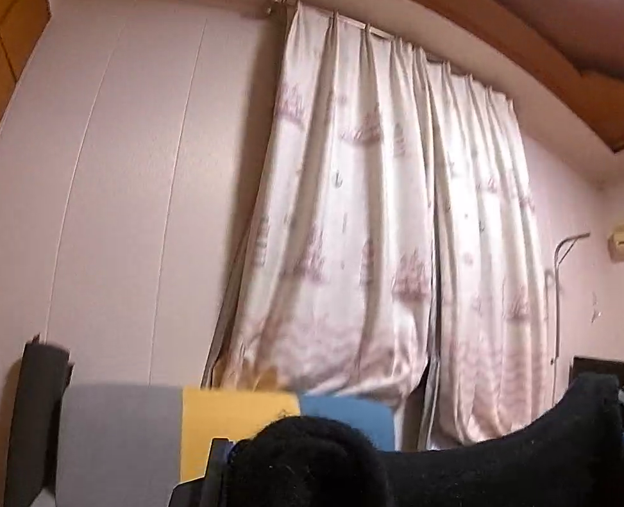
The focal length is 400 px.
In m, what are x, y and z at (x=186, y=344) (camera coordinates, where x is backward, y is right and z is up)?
(-1.334, -0.446, -0.320)

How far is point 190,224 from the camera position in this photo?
1.439 m

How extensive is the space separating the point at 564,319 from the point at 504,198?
851 millimetres

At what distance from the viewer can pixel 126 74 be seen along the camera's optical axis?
4.870ft

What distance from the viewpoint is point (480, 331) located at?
64.49 inches

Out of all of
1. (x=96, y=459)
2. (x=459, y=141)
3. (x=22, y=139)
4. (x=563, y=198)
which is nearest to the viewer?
(x=96, y=459)

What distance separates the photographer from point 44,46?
1.369 m

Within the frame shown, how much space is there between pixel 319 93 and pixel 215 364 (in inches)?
47.83

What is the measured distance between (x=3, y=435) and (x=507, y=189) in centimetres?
255.5

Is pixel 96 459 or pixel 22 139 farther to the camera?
pixel 22 139

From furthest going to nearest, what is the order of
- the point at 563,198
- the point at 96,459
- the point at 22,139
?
the point at 563,198 → the point at 22,139 → the point at 96,459

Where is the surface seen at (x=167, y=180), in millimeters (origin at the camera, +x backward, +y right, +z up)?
(-1445, -540, 300)

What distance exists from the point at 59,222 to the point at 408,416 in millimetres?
1600

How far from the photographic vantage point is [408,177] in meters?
1.656

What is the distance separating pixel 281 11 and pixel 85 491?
2.298 meters

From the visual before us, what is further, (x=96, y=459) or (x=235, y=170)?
(x=235, y=170)

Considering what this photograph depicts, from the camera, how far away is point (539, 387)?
173.1 centimetres

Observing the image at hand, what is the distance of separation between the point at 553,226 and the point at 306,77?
1.701 meters

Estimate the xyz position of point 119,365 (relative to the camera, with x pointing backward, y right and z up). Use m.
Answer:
(-1.222, -0.670, -0.373)

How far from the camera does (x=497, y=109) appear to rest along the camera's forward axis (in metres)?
2.095

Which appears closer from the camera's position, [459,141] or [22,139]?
[22,139]

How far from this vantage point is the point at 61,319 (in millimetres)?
1178

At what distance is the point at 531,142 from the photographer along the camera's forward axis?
227.1 cm
